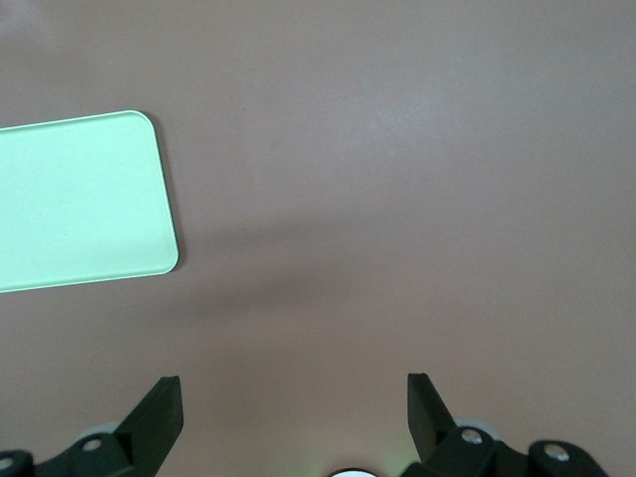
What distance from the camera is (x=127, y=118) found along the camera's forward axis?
60.1 centimetres

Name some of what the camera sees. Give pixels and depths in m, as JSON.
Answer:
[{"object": "tray", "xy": [79, 199], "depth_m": 0.631}]

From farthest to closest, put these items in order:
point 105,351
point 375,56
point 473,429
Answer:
point 105,351 > point 375,56 > point 473,429

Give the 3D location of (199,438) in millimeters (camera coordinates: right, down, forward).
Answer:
(-227, 372, 715)

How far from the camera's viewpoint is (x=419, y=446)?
129mm

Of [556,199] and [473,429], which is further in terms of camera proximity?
[556,199]

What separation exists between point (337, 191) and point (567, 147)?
359 millimetres

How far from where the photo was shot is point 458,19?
0.554 metres

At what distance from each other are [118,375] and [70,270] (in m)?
0.208

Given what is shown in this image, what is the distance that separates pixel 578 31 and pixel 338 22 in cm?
34.7

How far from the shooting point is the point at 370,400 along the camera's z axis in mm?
683

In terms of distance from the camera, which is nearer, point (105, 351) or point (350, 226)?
point (350, 226)

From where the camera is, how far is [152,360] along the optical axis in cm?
68.7

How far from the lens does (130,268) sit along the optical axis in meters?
0.652

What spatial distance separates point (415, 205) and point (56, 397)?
2.430 feet

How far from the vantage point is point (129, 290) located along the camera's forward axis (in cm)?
66.3

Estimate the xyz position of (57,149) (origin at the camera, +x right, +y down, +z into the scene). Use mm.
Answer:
(-426, -146, 616)

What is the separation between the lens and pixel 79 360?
69.4 centimetres
